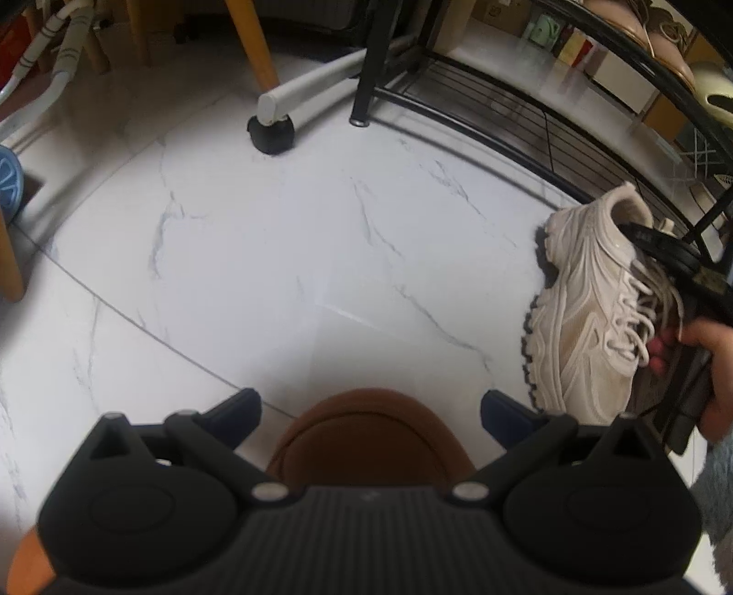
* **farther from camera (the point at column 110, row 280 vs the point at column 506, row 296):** The point at column 506, row 296.
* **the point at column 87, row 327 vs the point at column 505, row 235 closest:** The point at column 87, row 327.
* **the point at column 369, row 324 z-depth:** 24.5cm.
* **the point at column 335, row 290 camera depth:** 25.3cm.
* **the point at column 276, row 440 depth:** 19.0cm.
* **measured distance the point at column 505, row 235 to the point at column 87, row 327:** 39.3cm.
